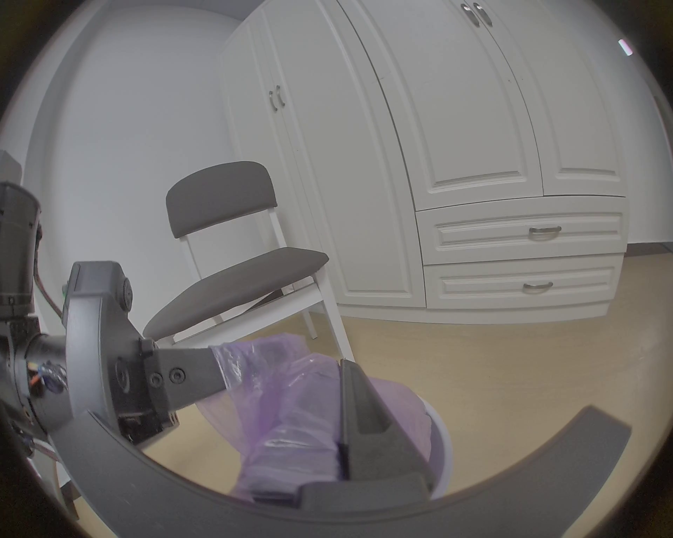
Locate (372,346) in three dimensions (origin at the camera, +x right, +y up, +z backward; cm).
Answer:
(13.7, -29.6, -65.9)

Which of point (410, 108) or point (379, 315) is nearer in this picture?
point (410, 108)

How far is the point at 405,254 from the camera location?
0.60 metres

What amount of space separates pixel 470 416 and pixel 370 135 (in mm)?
835

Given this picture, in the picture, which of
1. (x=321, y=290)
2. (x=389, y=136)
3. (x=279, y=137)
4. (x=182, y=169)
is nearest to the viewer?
(x=321, y=290)

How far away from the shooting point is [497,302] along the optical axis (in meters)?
0.49

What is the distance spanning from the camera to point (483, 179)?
1.272 ft

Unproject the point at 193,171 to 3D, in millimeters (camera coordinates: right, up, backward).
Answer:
(-777, 537, -750)

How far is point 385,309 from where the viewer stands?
2.497 ft

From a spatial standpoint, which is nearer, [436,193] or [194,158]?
[436,193]

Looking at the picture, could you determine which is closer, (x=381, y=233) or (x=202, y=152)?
(x=381, y=233)

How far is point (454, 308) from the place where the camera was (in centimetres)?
58.4

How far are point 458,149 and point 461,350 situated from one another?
0.62 metres

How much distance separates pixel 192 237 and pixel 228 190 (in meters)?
0.51

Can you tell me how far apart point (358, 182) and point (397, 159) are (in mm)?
150

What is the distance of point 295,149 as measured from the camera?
0.63 meters

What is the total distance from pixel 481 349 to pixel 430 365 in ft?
0.60

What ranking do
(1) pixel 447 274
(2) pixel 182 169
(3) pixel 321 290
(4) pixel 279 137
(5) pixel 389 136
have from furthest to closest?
1. (2) pixel 182 169
2. (4) pixel 279 137
3. (1) pixel 447 274
4. (5) pixel 389 136
5. (3) pixel 321 290

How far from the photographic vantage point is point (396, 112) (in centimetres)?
41.9

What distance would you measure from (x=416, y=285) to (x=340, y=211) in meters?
0.39

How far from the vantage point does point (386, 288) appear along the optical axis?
0.70 metres

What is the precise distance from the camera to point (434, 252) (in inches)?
21.56

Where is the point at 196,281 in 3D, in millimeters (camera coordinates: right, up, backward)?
(-485, -39, -534)
